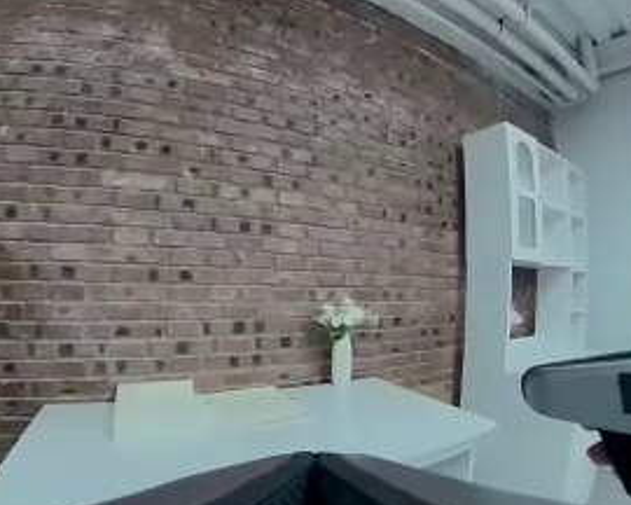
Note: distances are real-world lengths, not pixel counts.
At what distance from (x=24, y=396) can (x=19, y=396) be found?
1.5cm

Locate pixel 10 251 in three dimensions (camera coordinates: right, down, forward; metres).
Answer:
(-0.901, -0.023, 0.860)

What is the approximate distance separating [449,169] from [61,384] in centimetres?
192.4

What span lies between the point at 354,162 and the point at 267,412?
104.6 centimetres

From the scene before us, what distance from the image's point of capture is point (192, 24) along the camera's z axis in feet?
3.881

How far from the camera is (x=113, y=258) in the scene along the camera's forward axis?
100.9 cm

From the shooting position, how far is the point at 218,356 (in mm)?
1140

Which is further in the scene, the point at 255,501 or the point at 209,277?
the point at 209,277

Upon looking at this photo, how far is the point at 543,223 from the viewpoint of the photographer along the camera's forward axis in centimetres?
170.4

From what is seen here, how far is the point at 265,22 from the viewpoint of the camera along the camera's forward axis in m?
1.329

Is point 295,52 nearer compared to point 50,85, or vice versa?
point 50,85

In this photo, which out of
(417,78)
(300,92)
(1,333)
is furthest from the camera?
(417,78)

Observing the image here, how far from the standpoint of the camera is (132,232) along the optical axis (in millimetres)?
1042

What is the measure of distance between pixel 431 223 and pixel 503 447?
114.0 cm

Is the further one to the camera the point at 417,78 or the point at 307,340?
the point at 417,78

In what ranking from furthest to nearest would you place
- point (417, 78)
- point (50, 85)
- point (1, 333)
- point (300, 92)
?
point (417, 78) → point (300, 92) → point (50, 85) → point (1, 333)

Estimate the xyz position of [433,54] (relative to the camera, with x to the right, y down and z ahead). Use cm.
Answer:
(65.8, -113.2, 183.1)

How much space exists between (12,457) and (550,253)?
91.10 inches

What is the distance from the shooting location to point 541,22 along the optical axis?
6.503 feet

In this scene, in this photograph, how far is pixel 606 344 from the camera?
1975 mm

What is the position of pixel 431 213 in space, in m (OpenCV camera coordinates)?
(0.568, -0.196, 1.689)

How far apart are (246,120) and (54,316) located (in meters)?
0.922

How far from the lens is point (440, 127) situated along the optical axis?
70.29 inches
